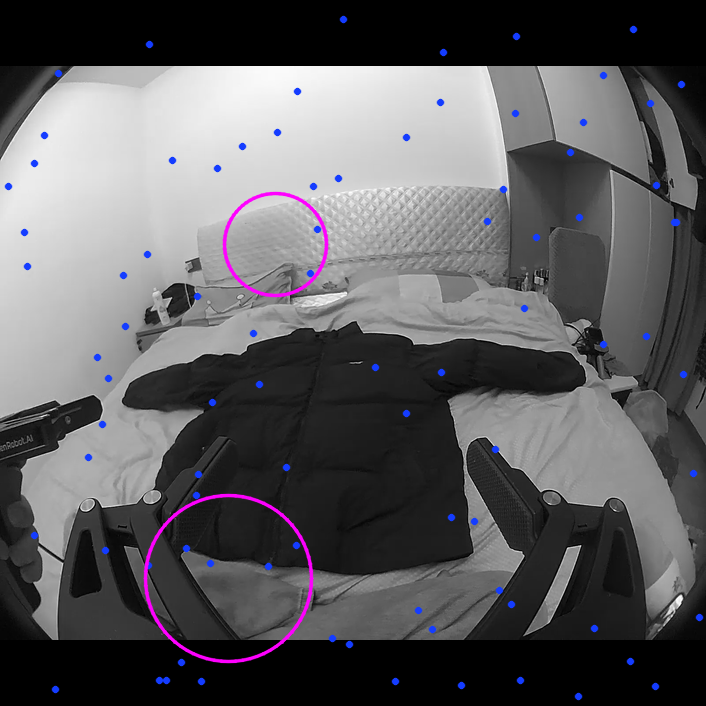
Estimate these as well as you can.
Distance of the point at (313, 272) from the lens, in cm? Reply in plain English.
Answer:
Roughly 134.7 cm from the viewpoint.
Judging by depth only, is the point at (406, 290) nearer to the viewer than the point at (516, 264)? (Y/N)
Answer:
Y
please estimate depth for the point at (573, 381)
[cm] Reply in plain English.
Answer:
It's 49.5 cm away.
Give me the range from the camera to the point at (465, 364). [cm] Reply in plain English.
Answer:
Close to 57.3 cm.
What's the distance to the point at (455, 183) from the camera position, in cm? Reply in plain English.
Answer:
It's 110.3 cm away.
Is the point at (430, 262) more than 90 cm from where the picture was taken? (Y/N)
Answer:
Y
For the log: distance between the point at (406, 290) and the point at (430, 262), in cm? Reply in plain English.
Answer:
Looks like 33.9 cm.
